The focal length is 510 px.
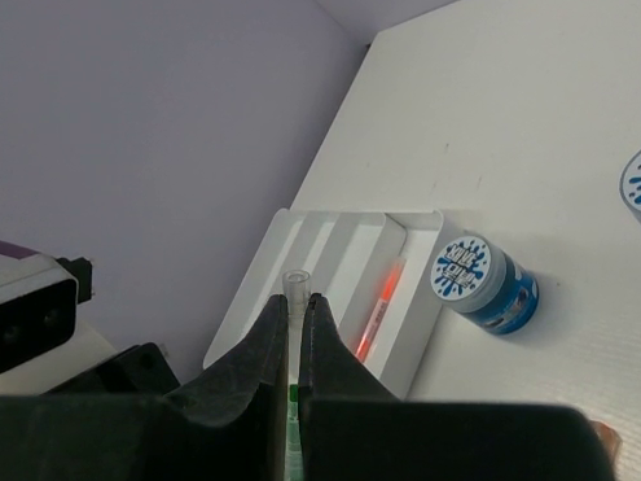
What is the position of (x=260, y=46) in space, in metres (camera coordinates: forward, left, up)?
(0.843, 0.099, 0.323)

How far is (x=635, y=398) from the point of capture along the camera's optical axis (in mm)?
334

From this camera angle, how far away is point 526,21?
606 millimetres

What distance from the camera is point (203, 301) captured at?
816mm

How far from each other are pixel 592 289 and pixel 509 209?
12.5 centimetres

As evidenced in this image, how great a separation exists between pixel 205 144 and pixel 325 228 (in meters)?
0.248

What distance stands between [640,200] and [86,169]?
2.182 feet

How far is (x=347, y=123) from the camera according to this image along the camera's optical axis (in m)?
0.824

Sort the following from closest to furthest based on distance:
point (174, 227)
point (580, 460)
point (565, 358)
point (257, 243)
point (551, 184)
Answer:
point (580, 460), point (565, 358), point (551, 184), point (174, 227), point (257, 243)

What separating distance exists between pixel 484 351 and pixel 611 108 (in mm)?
249

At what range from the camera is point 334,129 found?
85.3 cm

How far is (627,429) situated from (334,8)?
0.794 metres

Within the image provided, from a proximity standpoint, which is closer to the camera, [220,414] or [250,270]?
[220,414]

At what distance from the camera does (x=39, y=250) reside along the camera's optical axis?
68.4 centimetres

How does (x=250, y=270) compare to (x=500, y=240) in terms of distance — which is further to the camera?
(x=250, y=270)

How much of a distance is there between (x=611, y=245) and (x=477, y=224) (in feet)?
0.453

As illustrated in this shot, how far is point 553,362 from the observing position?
387 mm

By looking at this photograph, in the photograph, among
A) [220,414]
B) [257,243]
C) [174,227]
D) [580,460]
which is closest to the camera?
[580,460]

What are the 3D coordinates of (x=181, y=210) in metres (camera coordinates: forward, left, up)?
(0.788, 0.215, 0.046)

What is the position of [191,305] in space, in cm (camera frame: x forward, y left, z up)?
(80.5, 20.6, -10.3)

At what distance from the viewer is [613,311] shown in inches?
14.65

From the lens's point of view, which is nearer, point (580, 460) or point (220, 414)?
point (580, 460)

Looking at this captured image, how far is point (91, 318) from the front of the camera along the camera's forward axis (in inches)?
28.53
